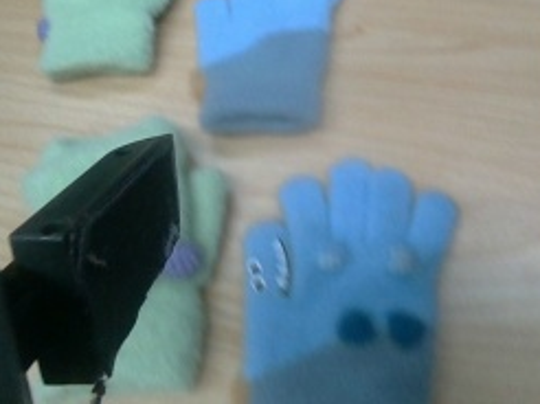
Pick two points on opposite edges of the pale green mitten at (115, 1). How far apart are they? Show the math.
Physical span ≈ 7.1 cm
Opposite edges: (43, 3), (170, 0)
Apparent span = √((170 − 43)² + (3 − 0)²) = 127 px
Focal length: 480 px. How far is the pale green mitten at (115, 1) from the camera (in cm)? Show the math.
Depth = focal length × physical span / apparent span = 480 × 7.1 / 127 = 26.8 cm
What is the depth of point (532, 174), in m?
0.22
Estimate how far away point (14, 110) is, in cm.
25.1
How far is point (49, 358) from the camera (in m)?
0.07
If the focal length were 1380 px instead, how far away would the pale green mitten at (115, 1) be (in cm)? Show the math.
Depth = focal length × physical span / apparent span = 1380 × 7.1 / 127 = 77.1 cm
